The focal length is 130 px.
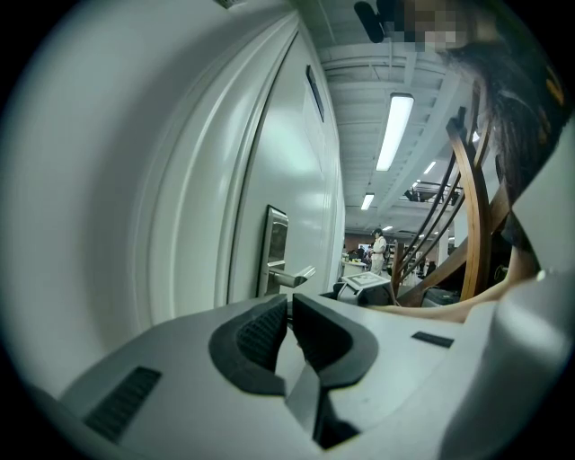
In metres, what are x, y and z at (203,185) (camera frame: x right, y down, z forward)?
(-0.081, -0.041, 0.113)

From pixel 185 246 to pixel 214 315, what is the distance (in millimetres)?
67

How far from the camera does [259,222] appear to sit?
21.7cm

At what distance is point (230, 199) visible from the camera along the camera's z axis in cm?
15.9

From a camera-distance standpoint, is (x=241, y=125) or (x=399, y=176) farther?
(x=399, y=176)

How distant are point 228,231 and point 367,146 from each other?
225.6cm

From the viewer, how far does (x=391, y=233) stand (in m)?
4.036

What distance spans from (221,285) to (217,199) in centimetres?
10.6

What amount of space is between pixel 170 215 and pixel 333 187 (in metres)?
1.048

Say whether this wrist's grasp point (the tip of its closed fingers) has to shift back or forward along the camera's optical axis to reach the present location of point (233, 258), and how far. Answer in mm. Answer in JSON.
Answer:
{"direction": "forward", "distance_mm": 64}

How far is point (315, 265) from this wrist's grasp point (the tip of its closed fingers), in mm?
567

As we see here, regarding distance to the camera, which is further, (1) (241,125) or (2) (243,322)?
(1) (241,125)

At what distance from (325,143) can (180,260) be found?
0.800 m

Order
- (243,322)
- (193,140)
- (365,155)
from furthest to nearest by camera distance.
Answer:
(365,155)
(193,140)
(243,322)

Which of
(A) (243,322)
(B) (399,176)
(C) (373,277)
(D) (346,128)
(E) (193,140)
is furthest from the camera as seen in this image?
(B) (399,176)

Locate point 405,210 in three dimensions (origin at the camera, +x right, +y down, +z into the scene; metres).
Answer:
(3.587, -0.569, 3.399)

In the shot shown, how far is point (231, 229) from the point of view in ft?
0.547

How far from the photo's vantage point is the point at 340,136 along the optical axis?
1559 mm

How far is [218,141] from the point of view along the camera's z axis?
0.119 metres

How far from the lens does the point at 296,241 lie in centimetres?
38.3

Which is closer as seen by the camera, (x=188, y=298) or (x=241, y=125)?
(x=188, y=298)

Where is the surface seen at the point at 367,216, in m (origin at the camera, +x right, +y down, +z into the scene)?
(2.291, -0.358, 3.654)

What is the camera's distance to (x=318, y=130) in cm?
51.8

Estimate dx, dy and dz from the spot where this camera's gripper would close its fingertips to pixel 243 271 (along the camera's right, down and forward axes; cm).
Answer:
(-7.5, 1.0, 8.2)

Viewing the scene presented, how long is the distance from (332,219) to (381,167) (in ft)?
4.333

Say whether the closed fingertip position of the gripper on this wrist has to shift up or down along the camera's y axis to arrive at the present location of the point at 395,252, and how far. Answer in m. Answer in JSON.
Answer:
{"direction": "down", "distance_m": 0.402}

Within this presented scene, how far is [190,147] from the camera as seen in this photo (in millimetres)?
85
